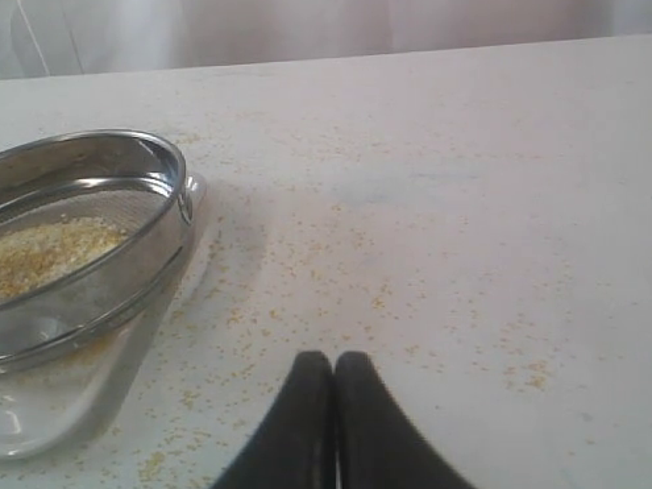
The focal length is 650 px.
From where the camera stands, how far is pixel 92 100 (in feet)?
2.303

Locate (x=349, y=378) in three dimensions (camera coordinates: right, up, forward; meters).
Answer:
(0.004, -0.022, 0.105)

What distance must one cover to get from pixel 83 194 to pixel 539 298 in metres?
0.349

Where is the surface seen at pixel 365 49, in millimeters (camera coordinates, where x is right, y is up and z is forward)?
(46, 225, 746)

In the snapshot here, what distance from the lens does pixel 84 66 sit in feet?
2.669

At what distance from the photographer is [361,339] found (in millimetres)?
354

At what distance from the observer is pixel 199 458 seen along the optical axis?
305mm

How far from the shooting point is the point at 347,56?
0.754 meters

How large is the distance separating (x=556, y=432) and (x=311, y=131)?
35.5cm

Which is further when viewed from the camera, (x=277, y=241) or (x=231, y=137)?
(x=231, y=137)

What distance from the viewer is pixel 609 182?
17.66 inches

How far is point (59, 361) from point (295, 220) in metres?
0.178

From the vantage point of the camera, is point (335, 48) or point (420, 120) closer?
point (420, 120)

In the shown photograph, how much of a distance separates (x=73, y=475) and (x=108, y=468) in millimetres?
16

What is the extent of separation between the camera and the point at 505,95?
1.922 feet

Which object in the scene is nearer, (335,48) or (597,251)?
(597,251)

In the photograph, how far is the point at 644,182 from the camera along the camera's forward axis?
443 mm

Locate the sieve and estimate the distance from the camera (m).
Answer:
(38,244), 0.428 m
